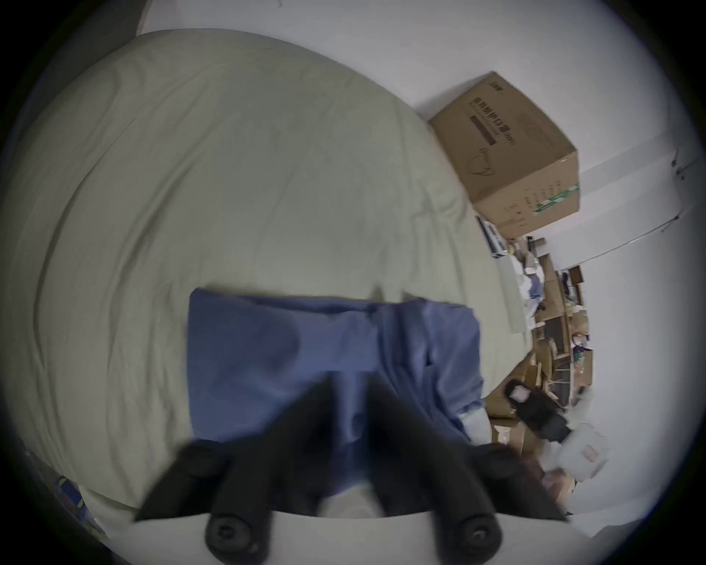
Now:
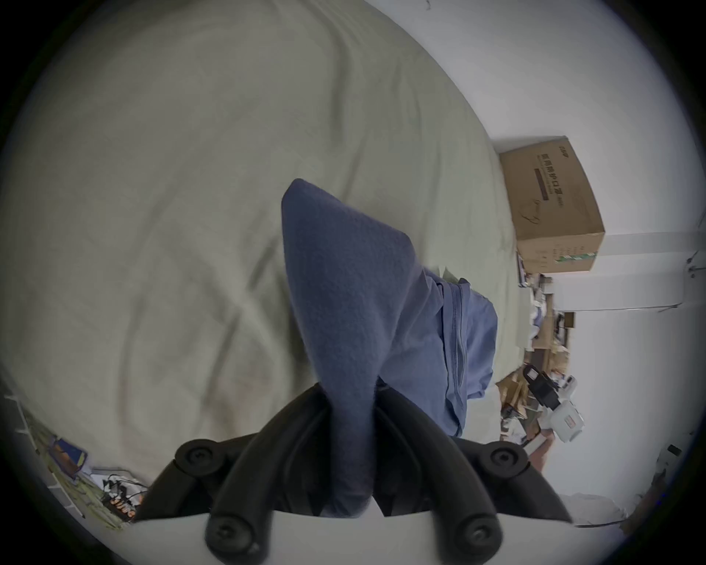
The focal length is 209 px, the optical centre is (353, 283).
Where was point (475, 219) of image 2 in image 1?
[333, 181]
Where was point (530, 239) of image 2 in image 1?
[490, 195]
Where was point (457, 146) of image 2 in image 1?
[299, 108]
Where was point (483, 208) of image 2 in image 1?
[367, 165]
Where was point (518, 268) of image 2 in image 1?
[486, 235]
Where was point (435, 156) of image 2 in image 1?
[217, 131]
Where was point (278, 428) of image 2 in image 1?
on the gripper
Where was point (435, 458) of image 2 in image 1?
on the gripper
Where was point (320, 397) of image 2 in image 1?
on the gripper
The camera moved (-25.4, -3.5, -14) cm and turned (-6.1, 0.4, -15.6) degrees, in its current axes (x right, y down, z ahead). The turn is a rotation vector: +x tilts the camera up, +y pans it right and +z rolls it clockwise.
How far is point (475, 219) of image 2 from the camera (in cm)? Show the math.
In image 1: (333, 181)
Lens distortion: too large to triangulate
Estimated depth ≈ 39.4 cm
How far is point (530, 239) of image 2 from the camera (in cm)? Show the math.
In image 1: (490, 195)
Lens distortion: too large to triangulate
Estimated depth ≈ 73.9 cm
